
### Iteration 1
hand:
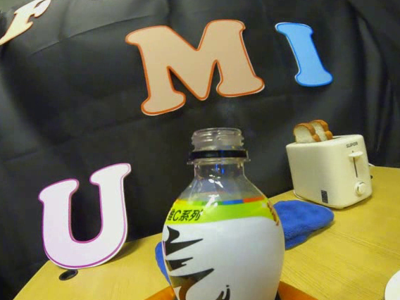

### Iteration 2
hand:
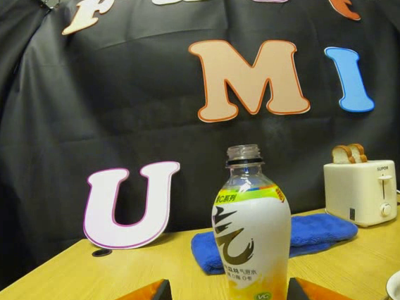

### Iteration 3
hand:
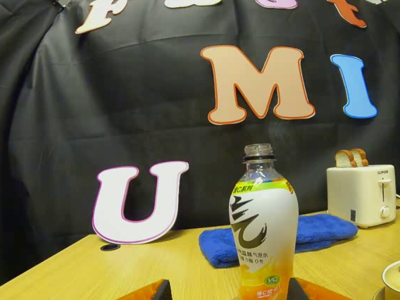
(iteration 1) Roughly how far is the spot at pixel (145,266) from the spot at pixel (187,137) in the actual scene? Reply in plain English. Looks like 39 centimetres.
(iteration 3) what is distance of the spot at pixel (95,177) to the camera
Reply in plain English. It's roughly 66 centimetres from the lens.
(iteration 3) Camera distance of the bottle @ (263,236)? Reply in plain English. Around 16 centimetres.
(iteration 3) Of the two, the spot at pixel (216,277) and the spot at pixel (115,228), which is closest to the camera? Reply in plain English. It looks like the spot at pixel (216,277) is nearer.
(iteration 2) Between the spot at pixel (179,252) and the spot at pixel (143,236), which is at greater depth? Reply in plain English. the spot at pixel (143,236)
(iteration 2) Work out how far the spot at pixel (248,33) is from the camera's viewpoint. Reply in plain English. It's about 72 centimetres away.
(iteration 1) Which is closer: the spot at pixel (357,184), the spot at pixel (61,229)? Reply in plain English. I'd say the spot at pixel (357,184).
